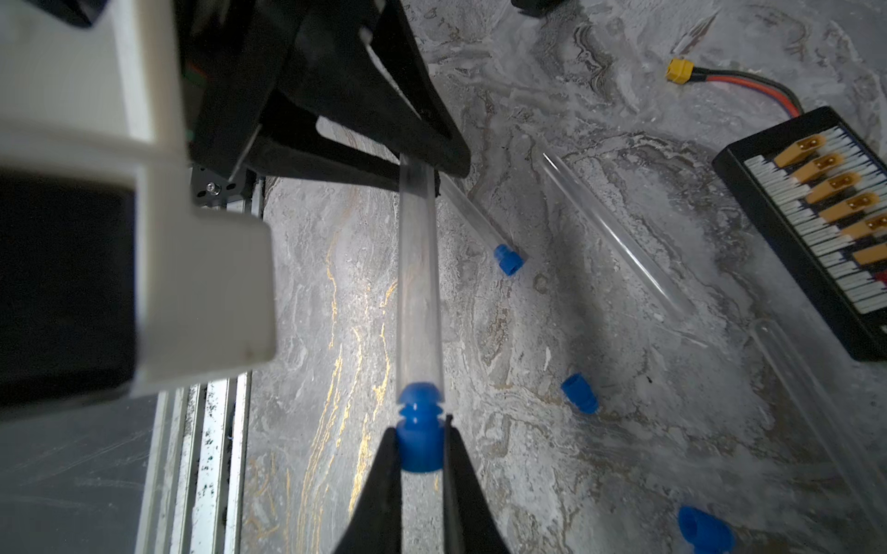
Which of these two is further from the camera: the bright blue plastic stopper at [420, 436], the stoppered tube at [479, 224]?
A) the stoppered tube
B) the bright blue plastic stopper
A
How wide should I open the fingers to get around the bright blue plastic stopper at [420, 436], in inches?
0.5 in
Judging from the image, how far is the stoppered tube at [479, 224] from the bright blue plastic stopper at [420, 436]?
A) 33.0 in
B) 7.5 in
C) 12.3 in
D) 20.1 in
B
